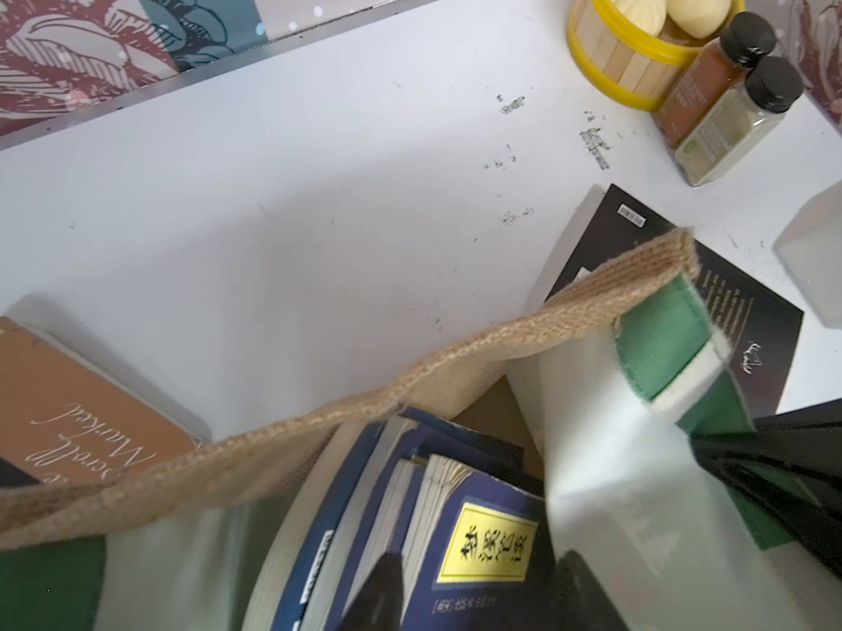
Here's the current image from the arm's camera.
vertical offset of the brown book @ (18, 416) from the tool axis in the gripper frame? Move 7.4 centimetres down.
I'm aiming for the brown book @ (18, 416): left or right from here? Pretty sure it's left.
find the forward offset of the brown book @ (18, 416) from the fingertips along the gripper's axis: About 14.8 centimetres.
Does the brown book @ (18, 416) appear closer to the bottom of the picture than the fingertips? No.
